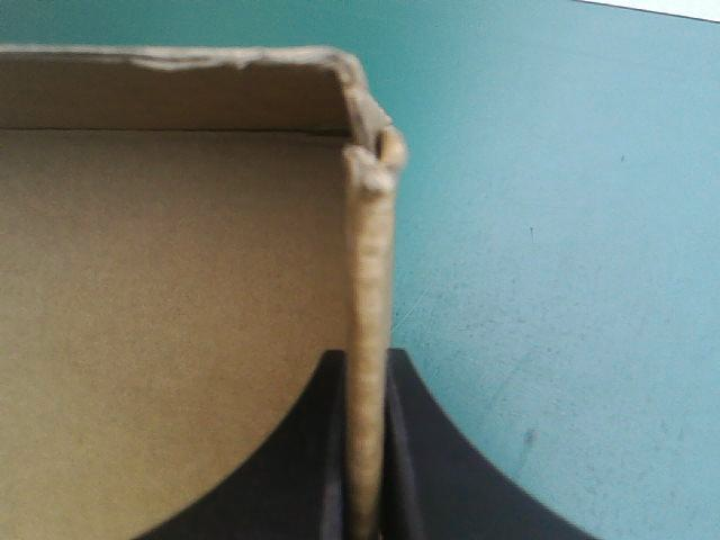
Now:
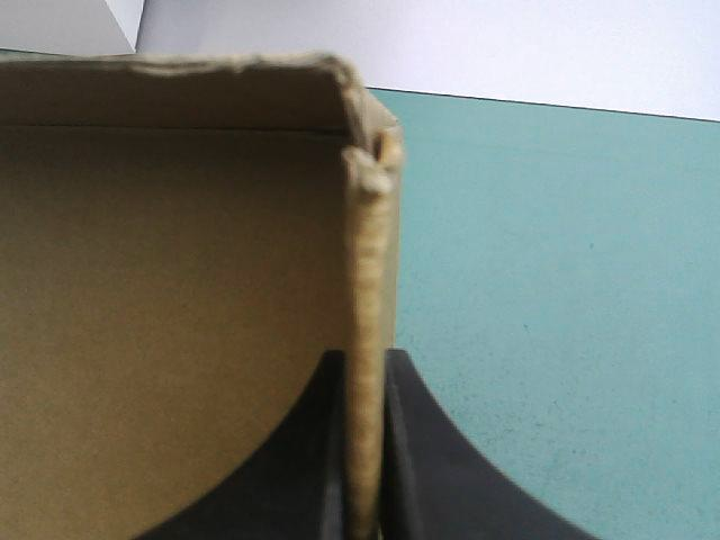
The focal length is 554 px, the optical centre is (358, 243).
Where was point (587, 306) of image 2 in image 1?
[598, 217]
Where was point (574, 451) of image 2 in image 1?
[546, 350]
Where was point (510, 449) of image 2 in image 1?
[484, 339]
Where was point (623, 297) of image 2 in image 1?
[639, 213]
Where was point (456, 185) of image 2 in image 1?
[490, 83]
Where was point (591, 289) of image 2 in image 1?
[606, 201]
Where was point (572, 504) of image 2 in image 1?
[532, 396]
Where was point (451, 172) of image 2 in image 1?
[488, 70]
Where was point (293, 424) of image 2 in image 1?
on the gripper
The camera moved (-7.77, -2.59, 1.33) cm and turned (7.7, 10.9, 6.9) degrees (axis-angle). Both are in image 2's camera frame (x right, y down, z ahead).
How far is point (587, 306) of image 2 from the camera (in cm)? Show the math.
In image 1: (598, 217)
Lens distortion: small
Without the rotation = (598, 217) rotated by (-7.7, -10.9, -6.9) degrees = (481, 270)
Shift in x = 481 - 587 = -106 px
Pixels from centre = 481 - 358 = 123 px
Depth = (focal length * move right - pixels from centre * move ahead) / shift = (554 * (-7.77) - 123 * 1.33) / (-106) = (-4304.58 - 163.59) / (-106) = -4468.17 / (-106) = 42.2 cm
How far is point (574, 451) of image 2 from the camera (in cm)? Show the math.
In image 1: (546, 350)
Lens distortion: small
Without the rotation = (546, 350) rotated by (-7.7, -10.9, -6.9) degrees = (454, 406)
Shift in x = 454 - 574 = -120 px
Pixels from centre = 454 - 358 = 96 px
Depth = (focal length * move right - pixels from centre * move ahead) / shift = (554 * (-7.77) - 96 * 1.33) / (-120) = (-4304.58 - 127.68) / (-120) = -4432.26 / (-120) = 36.9 cm
